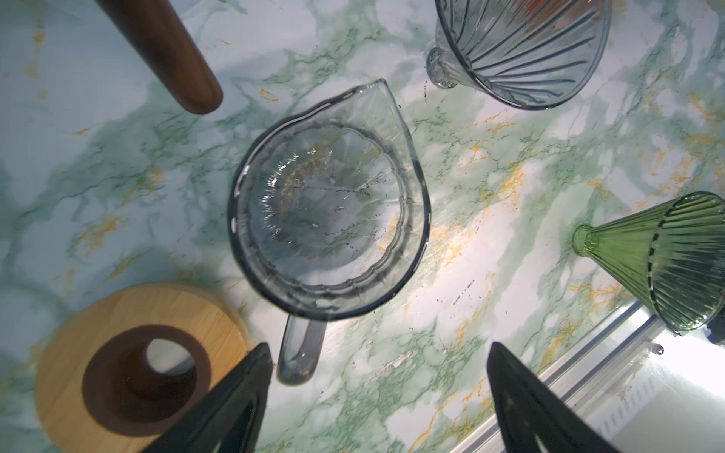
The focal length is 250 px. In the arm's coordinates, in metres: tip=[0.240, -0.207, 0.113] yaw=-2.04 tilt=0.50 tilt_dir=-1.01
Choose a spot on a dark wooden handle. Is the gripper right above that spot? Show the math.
Dark wooden handle: at (147, 21)
Going straight down, the gripper lands at: (338, 274)
Gap right in the picture ≈ -0.080 m
Gap up in the picture ≈ 0.116 m
Picture right, in the arm's axes = (cos(yaw), sin(yaw)) = (cos(-2.04), sin(-2.04)) = (-0.452, -0.892)
Picture up, in the arm's axes = (-sin(yaw), cos(yaw)) = (0.892, -0.452)
Move = gap right × picture right + gap up × picture up = -0.080 × (-0.452, -0.892) + 0.116 × (0.892, -0.452) = (0.140, 0.019) m
New position = tip + move = (0.240, -0.207) + (0.140, 0.019) = (0.380, -0.188) m
Distance to move = √(0.140² + 0.019²) = 0.141 m
Lined up (within 0.02 m)? 0.141 ≥ 0.02, so no
